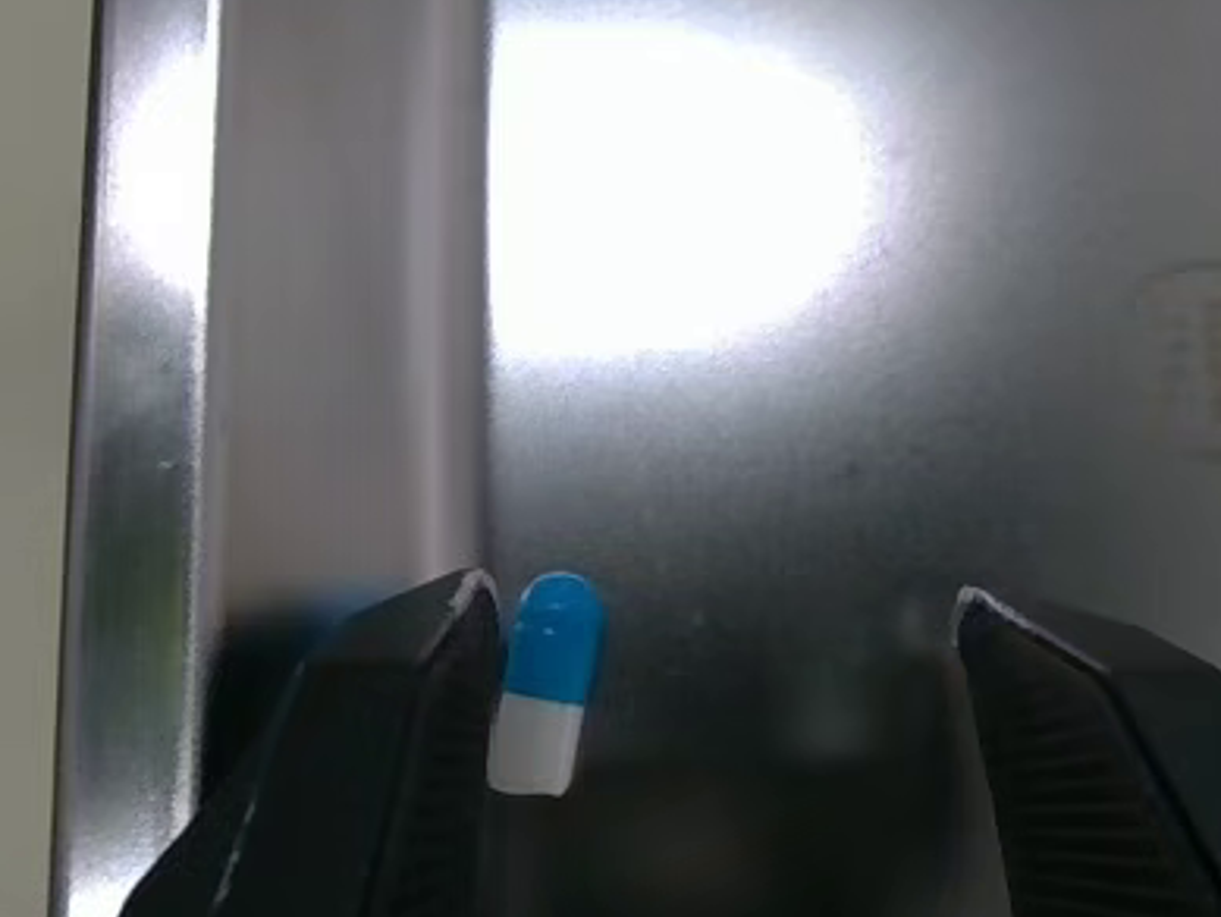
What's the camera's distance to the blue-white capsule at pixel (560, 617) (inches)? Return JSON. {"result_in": 4.3}
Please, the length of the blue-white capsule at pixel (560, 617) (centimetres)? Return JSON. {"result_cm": 2.0}
